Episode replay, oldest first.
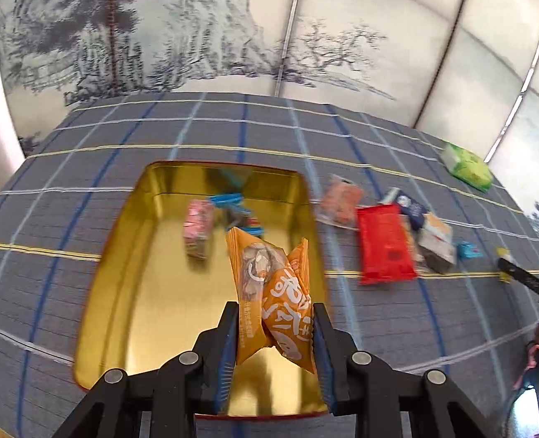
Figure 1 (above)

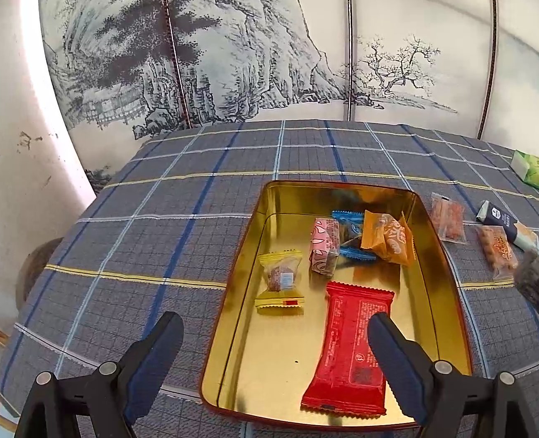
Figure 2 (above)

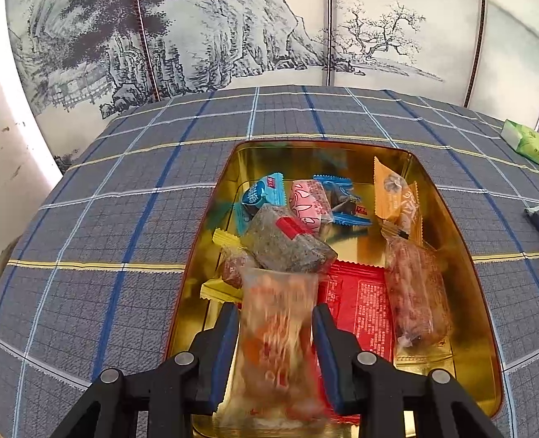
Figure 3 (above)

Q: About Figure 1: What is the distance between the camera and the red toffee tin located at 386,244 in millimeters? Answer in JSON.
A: {"result_mm": 261}
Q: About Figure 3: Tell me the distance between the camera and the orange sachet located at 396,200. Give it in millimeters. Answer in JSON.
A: {"result_mm": 188}
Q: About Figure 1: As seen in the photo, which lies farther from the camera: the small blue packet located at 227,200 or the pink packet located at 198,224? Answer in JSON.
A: {"result": "small blue packet"}
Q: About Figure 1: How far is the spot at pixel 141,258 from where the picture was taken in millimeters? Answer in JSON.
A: {"result_mm": 231}
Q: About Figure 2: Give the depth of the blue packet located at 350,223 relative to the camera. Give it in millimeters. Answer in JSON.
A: {"result_mm": 263}
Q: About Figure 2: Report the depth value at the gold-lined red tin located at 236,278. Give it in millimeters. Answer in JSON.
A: {"result_mm": 198}
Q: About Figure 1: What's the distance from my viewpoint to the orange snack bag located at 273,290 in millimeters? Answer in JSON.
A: {"result_mm": 106}
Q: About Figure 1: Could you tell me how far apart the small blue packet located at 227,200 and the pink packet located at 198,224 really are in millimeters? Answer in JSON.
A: {"result_mm": 57}
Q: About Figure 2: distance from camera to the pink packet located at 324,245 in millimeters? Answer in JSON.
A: {"result_mm": 228}
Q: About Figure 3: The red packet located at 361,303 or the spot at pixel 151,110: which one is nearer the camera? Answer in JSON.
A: {"result": "red packet located at 361,303"}
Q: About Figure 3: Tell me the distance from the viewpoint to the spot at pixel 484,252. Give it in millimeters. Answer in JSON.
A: {"result_mm": 188}
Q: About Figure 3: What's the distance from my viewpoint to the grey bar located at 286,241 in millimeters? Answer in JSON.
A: {"result_mm": 163}
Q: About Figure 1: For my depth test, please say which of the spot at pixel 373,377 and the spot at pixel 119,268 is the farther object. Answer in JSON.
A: {"result": "spot at pixel 119,268"}
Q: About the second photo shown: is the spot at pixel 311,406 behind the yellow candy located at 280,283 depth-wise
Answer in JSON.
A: {"result": false}
